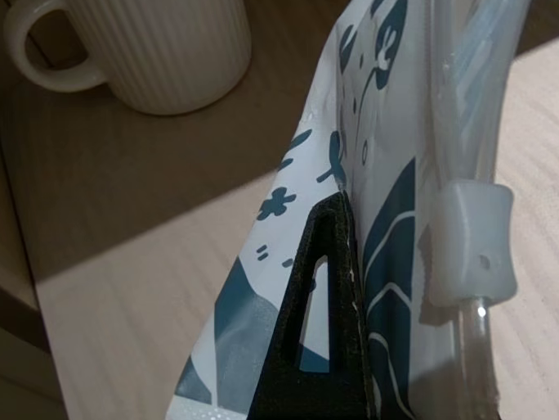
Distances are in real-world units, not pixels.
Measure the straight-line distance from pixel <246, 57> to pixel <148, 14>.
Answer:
7.4cm
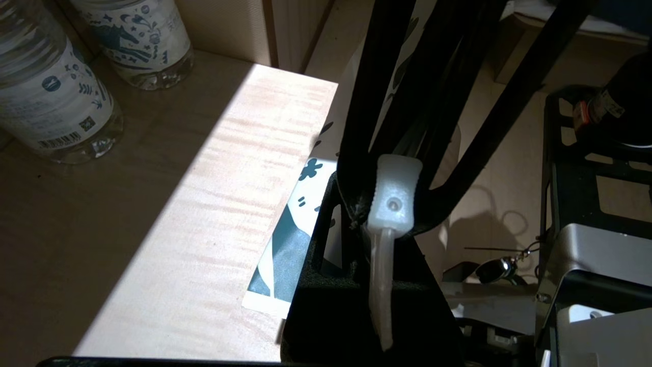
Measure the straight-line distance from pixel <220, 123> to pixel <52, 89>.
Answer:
11.3cm
